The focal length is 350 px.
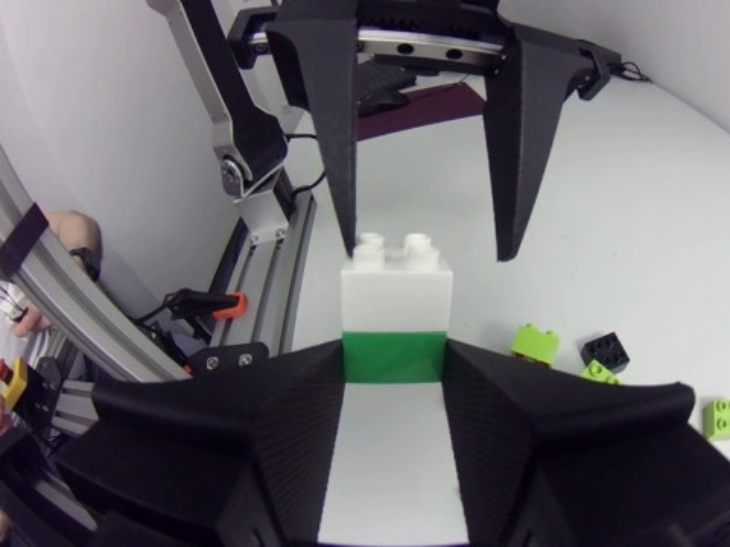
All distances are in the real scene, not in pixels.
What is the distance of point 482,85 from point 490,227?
562 millimetres

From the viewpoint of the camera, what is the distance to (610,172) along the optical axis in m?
0.392

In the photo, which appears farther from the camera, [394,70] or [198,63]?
[394,70]

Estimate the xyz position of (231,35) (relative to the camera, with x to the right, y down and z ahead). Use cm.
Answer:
(-5.6, -9.3, 10.7)

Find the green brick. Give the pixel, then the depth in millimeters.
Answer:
(393, 366), 109 millimeters

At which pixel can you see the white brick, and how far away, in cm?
[399,301], 10.5 cm

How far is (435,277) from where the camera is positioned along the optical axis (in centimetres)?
10.3

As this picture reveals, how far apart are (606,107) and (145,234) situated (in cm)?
162.9

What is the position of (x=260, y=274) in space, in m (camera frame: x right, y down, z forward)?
(-0.118, 0.002, 0.382)

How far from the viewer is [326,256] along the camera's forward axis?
0.433 metres

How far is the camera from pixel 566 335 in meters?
0.266

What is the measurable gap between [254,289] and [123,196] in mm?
1212

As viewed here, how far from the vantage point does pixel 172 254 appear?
56.01 inches

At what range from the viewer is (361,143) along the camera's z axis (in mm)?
647

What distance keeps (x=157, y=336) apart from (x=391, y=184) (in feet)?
1.247

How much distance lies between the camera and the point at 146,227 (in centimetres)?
127.4

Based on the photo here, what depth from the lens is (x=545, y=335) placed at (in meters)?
0.208

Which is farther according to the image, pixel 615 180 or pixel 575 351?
pixel 615 180

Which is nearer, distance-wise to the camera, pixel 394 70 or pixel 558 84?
pixel 558 84
